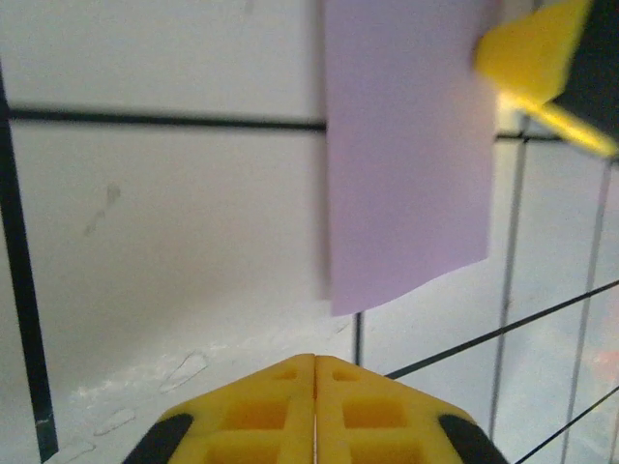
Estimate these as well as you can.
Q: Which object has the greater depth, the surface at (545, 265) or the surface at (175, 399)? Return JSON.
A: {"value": "surface at (545, 265)"}
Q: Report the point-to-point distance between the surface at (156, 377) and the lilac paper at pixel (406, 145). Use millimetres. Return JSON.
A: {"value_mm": 115}
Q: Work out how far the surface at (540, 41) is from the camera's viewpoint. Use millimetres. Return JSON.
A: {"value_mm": 131}
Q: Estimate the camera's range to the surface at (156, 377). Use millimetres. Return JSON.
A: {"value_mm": 108}
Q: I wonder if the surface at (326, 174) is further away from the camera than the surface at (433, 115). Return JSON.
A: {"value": false}
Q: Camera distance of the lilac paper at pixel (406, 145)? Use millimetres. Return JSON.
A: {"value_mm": 144}
